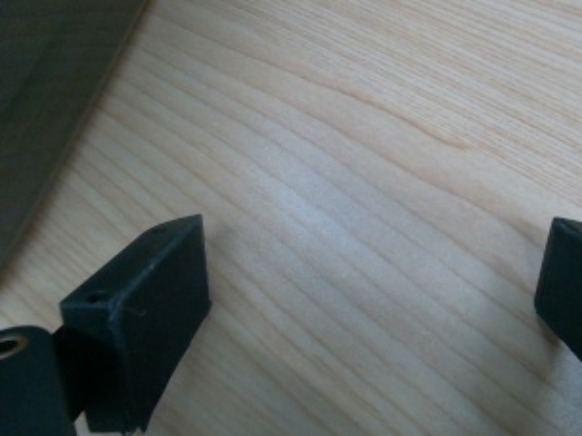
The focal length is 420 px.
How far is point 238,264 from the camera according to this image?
0.11m

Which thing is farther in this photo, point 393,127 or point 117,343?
point 393,127

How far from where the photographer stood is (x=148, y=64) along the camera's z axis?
0.477ft

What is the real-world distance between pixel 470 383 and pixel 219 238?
0.231ft

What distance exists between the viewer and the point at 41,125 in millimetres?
128

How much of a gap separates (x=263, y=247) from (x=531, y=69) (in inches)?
4.17

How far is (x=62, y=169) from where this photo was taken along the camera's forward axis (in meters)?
0.13

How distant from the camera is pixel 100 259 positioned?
11.2cm

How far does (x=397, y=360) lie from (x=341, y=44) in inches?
4.15

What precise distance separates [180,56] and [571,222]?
12.8 cm

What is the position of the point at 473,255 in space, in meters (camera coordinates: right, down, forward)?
(0.047, 0.010, 0.103)

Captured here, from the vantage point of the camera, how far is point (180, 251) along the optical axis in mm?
81

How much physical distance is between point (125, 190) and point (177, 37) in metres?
0.06

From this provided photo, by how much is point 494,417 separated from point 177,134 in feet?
0.37

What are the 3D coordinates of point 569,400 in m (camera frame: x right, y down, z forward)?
(0.061, 0.040, 0.085)

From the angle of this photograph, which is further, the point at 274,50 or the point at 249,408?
the point at 274,50

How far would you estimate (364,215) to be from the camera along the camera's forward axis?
0.11 metres

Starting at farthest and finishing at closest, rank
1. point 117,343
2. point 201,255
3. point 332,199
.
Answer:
point 332,199 > point 201,255 > point 117,343

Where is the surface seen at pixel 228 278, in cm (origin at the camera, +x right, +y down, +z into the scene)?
(-1.5, 1.5, 10.6)

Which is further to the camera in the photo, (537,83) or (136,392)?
(537,83)

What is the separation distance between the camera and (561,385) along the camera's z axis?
0.283ft

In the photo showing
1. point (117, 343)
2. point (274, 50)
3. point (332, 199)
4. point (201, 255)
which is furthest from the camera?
point (274, 50)

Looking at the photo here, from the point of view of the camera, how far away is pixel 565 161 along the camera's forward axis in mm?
113
